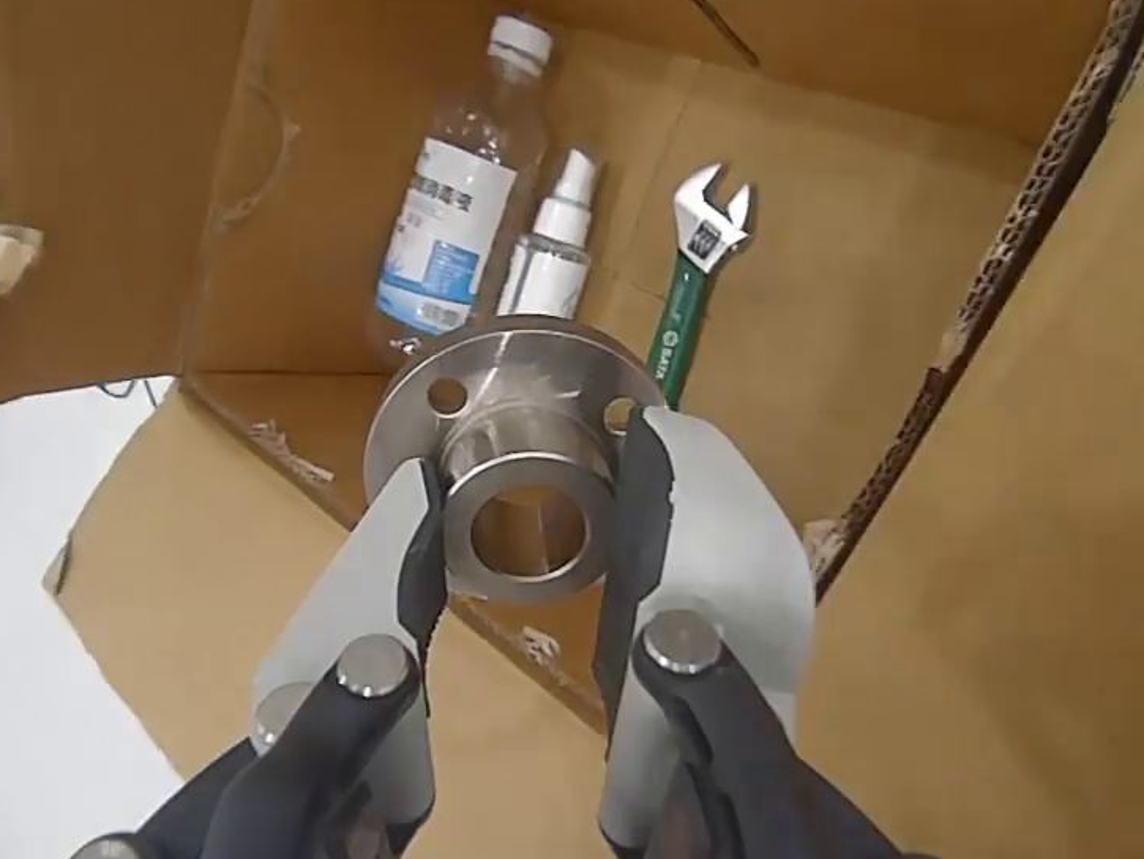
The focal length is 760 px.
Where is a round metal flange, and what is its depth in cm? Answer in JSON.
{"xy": [504, 405], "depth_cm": 12.8}
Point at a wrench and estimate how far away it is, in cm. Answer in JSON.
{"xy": [707, 237], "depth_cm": 35.7}
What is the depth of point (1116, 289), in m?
0.147
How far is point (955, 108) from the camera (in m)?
0.282
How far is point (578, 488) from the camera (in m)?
0.119
